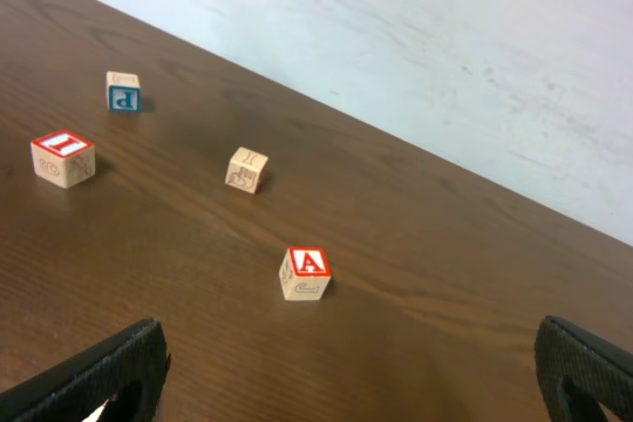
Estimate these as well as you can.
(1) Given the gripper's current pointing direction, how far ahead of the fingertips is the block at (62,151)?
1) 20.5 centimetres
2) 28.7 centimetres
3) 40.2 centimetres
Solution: 1
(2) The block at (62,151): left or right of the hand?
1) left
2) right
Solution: 1
